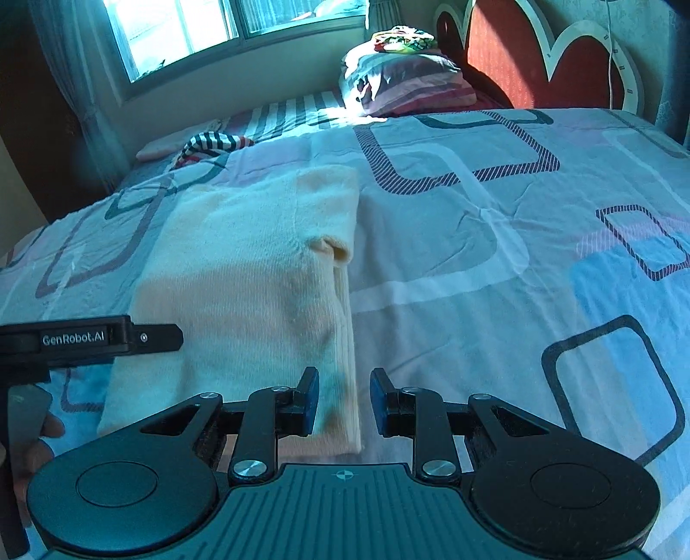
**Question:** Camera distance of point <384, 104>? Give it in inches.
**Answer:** I'd say 44.8 inches.

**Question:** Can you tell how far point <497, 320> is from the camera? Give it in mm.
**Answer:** Close to 206 millimeters.

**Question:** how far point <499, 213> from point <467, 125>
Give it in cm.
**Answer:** 23.7 centimeters

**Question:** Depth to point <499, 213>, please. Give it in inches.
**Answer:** Maybe 10.9 inches.

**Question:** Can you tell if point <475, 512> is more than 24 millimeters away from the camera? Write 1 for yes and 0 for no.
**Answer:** 1

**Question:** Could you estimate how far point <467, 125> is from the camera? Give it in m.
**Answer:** The camera is 0.418 meters from point <467, 125>.

